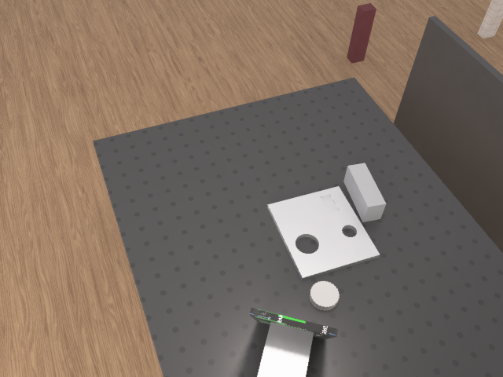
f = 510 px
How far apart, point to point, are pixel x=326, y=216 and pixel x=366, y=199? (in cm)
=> 8.6 centimetres.
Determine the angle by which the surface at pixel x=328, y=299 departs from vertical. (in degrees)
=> 90 deg.
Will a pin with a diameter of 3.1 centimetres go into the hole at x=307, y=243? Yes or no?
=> Yes.
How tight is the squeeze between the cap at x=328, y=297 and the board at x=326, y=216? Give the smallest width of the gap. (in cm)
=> 1.8 centimetres.
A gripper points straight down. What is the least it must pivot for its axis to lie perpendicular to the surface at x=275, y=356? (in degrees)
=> 0 deg.
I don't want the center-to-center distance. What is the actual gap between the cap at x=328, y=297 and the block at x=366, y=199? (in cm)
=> 17.1 centimetres.
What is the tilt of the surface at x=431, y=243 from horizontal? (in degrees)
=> 0 deg.
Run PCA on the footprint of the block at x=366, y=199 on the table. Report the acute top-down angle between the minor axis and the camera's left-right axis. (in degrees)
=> 16 deg.
